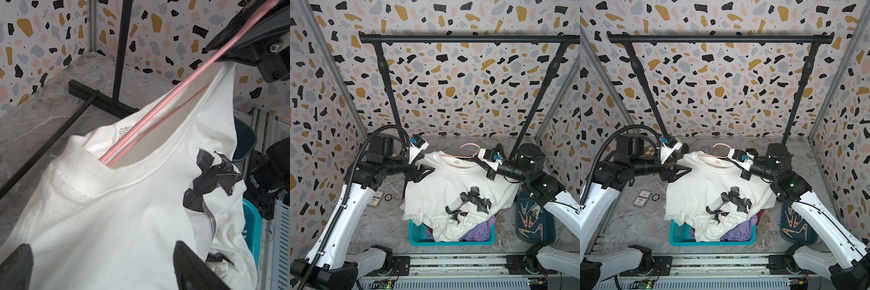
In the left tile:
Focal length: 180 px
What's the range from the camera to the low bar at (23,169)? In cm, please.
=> 40.8 centimeters
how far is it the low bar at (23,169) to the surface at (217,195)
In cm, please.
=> 43.3 centimeters
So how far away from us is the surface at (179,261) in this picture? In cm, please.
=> 9.2 centimeters
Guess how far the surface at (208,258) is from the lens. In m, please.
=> 0.322 meters
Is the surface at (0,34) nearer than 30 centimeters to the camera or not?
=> nope
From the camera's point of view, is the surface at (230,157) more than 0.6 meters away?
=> nope
